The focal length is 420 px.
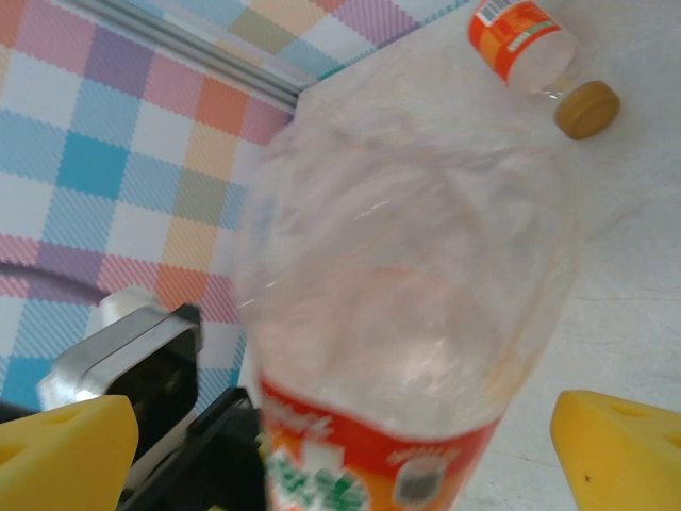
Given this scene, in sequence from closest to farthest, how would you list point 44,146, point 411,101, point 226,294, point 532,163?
point 532,163 < point 411,101 < point 44,146 < point 226,294

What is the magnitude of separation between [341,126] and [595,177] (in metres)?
0.398

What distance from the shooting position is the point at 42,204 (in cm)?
61.8

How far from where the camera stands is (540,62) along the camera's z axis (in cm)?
33.4

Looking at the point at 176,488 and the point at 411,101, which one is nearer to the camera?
the point at 176,488

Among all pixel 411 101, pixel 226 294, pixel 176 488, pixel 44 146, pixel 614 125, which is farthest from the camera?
pixel 226 294

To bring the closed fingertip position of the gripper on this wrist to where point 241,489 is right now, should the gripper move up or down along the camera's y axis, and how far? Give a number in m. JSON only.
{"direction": "down", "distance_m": 0.068}

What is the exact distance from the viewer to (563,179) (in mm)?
339

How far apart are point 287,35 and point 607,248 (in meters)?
0.558

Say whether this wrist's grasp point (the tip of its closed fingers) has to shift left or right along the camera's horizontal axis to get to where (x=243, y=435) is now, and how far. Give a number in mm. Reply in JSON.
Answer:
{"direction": "left", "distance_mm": 41}

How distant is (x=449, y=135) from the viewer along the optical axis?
452mm

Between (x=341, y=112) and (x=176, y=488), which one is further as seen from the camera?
(x=341, y=112)

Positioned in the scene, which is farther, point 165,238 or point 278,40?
point 165,238

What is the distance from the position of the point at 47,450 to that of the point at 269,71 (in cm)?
80.6

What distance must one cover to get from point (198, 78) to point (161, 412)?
2.365 feet

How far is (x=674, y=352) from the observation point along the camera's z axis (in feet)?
0.849

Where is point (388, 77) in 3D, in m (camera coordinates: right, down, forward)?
(0.072, -0.243, 0.564)

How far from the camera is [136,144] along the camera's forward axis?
0.689 meters

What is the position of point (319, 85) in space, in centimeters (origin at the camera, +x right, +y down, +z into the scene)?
(-2.7, -29.9, 72.8)

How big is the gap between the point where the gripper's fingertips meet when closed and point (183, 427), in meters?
0.128

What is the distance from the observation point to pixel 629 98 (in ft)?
1.018

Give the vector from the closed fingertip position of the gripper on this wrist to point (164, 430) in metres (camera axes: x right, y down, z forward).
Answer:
(-0.067, 0.031, 0.065)

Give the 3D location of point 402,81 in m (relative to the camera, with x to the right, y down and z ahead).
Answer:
(0.087, -0.227, 0.538)

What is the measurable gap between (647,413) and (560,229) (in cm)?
28.9

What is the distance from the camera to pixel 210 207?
0.765 meters

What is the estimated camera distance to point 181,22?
674mm

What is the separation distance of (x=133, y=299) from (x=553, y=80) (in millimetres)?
368
